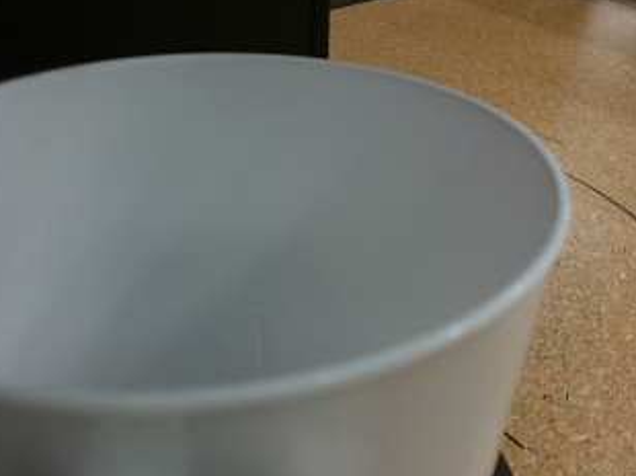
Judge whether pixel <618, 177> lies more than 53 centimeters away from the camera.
no
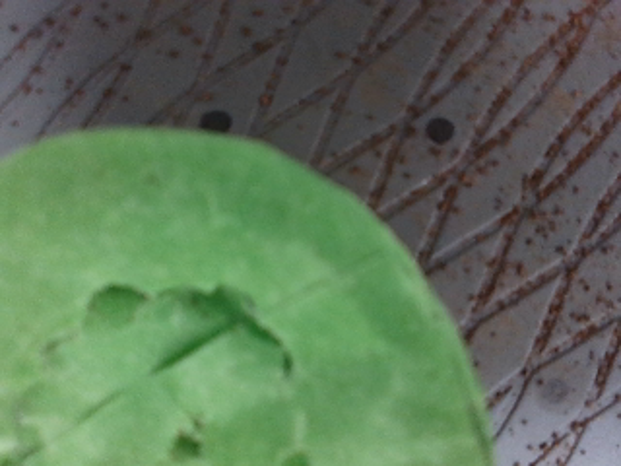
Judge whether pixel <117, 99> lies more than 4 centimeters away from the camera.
yes
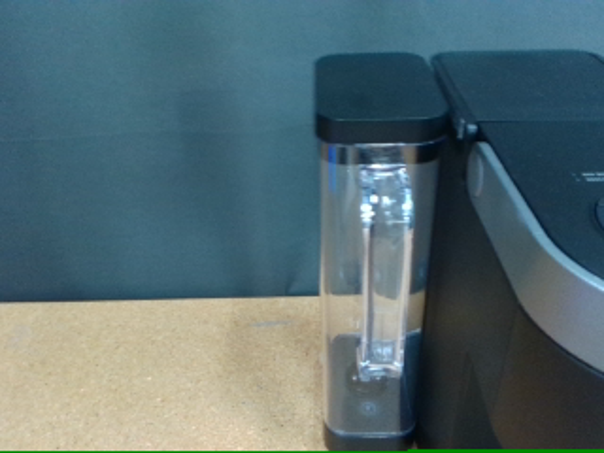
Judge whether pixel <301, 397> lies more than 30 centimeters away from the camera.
yes
